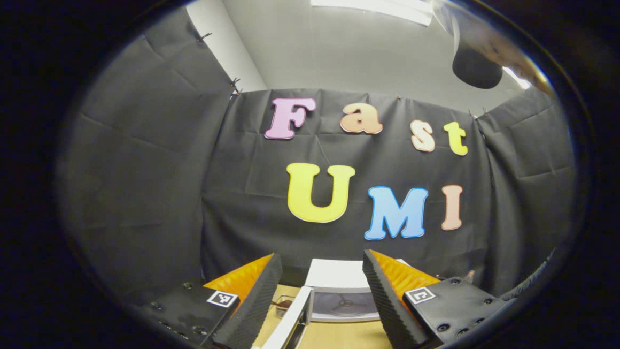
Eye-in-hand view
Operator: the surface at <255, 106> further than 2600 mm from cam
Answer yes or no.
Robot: No.
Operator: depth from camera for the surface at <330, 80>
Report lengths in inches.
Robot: 92.6
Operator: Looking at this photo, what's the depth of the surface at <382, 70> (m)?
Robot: 1.894
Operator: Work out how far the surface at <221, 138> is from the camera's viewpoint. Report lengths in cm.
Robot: 96.9
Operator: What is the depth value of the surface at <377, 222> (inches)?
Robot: 31.1
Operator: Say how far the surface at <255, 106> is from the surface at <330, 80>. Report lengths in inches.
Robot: 73.5
